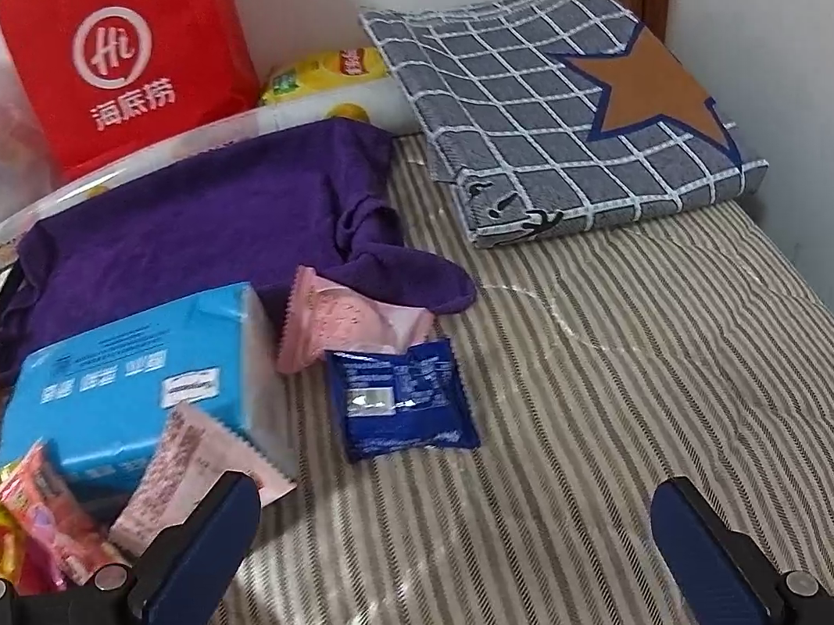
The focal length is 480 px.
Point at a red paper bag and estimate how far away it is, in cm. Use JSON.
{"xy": [125, 41], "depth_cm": 29.1}
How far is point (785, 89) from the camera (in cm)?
33.5
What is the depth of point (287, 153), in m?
0.361
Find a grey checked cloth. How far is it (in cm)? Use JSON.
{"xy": [507, 119], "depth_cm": 32.9}
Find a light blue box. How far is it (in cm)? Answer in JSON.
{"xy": [99, 394], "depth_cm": 17.0}
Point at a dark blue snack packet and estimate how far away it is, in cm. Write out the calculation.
Location: (390, 401)
Edge pixels: (334, 407), (464, 392)
Size in pixels = √((464 - 334)² + (407 - 392)²) = 131 px
Real size ≈ 5.8 cm
Depth = focal length · real size / size in pixels = 480 · 5.8 / 131 = 21.3 cm
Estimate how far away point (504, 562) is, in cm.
18.2
